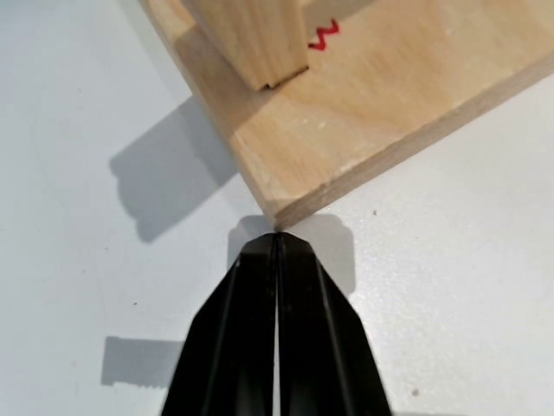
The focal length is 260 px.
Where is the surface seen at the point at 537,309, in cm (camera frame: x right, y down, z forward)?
(8.6, 2.8, 8.6)

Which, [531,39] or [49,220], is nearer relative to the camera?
[531,39]

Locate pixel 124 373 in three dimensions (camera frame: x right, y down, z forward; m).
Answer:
(-0.054, 0.052, 0.092)

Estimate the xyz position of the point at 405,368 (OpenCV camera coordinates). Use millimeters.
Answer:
(42, 48, 87)

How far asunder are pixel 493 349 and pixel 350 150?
80mm

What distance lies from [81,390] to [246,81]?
0.122 meters

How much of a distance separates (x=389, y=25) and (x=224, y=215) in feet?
0.302

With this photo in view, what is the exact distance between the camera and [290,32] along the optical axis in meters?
0.079

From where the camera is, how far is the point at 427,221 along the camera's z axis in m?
0.096

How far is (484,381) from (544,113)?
0.100 meters

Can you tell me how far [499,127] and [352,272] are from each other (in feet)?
0.257

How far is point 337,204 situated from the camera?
103 mm

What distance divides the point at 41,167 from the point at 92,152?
0.025 meters

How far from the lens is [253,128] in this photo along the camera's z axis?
0.091 metres

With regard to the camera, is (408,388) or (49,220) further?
(49,220)

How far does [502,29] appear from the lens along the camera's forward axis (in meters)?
0.091

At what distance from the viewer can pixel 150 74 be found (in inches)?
4.74

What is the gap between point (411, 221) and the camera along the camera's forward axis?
3.81 inches

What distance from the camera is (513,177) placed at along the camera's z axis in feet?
0.311

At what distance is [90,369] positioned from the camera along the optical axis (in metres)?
0.094

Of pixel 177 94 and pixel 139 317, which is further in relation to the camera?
pixel 177 94
